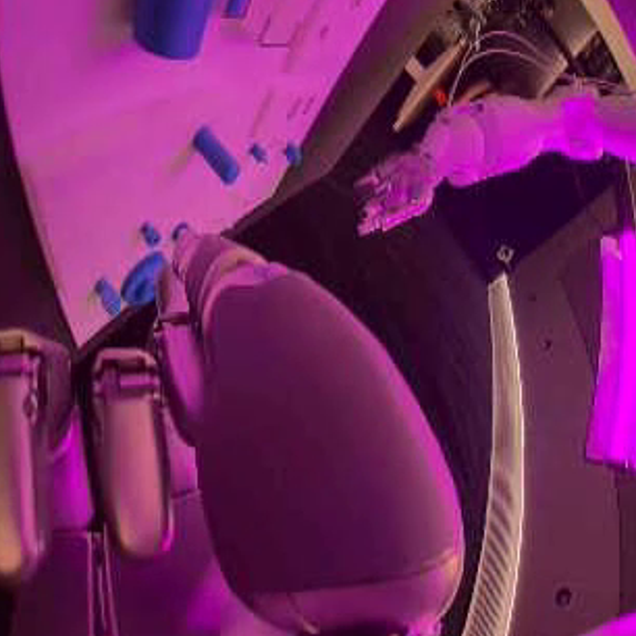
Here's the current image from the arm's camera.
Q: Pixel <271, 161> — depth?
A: approx. 0.366 metres
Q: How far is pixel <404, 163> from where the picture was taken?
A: approx. 0.450 metres
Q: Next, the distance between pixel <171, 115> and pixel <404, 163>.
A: approx. 0.405 metres
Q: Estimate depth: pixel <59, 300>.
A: approx. 0.149 metres
